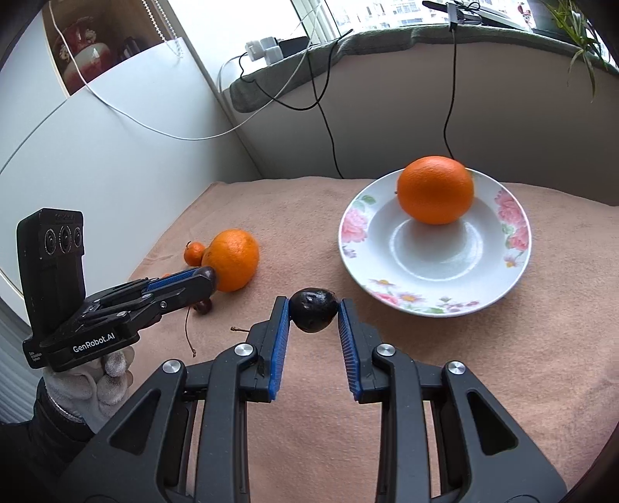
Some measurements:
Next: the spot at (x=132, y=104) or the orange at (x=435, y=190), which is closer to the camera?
the orange at (x=435, y=190)
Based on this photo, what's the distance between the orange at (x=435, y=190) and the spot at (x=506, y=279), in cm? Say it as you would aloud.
nine centimetres
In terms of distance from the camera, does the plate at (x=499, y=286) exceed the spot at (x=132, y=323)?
yes
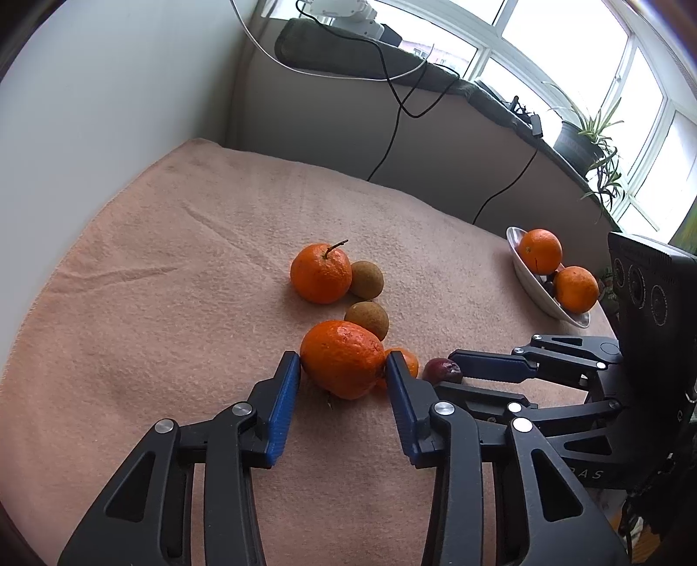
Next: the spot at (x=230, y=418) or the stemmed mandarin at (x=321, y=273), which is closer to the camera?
the spot at (x=230, y=418)
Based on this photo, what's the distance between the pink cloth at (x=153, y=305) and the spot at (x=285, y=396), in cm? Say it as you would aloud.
ten centimetres
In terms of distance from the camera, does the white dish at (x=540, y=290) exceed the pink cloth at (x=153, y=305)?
yes
